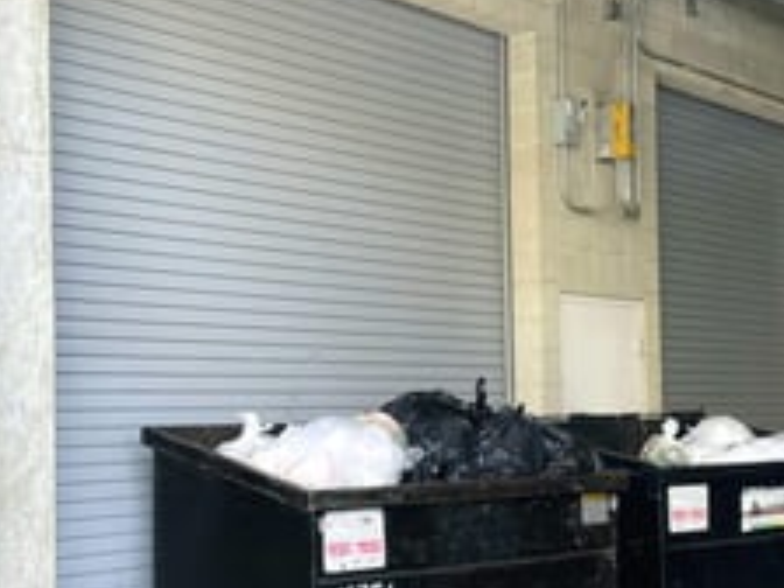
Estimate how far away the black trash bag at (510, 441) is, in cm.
576.2
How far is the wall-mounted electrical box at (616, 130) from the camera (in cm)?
831.2
